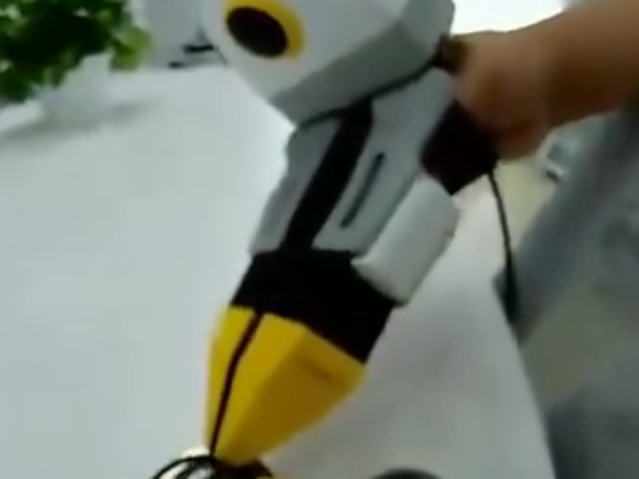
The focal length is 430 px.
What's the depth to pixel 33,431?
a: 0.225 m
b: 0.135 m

b: 0.135 m

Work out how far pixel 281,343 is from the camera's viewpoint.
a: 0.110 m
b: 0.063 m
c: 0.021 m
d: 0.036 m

a: 0.110 m

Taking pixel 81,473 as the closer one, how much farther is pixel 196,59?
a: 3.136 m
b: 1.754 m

b: 1.754 m

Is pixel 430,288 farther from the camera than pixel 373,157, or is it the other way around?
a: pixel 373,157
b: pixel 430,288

b: pixel 430,288

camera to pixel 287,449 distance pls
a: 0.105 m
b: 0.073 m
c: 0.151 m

c: 0.151 m

